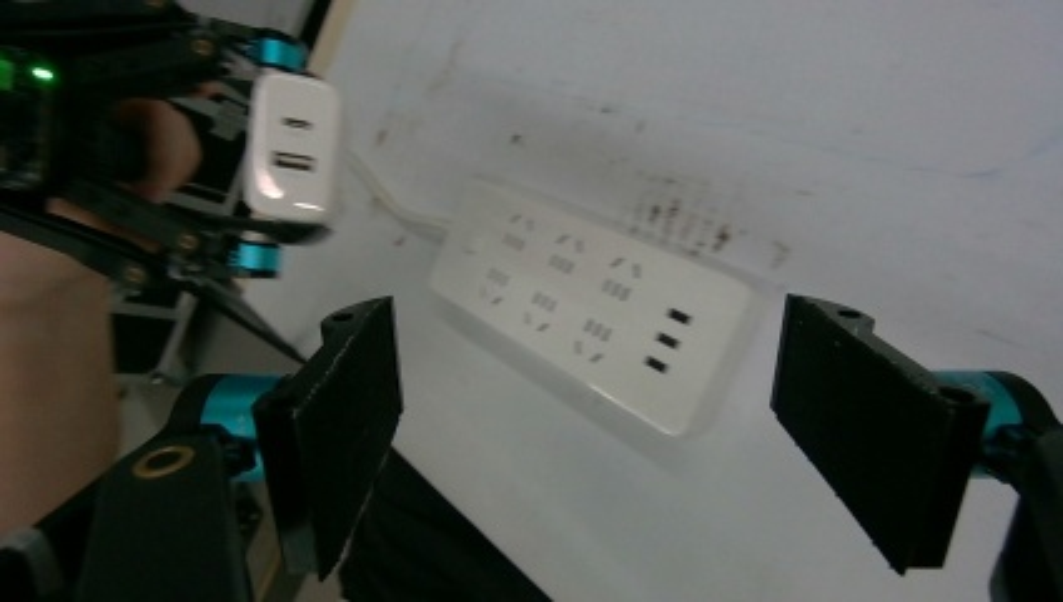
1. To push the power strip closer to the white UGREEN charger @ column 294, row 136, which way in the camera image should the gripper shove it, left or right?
Left
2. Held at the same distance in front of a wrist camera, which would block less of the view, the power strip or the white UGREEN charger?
The white UGREEN charger
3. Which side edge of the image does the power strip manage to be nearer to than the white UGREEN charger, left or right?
Right
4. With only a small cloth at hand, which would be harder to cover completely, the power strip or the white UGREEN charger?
The power strip
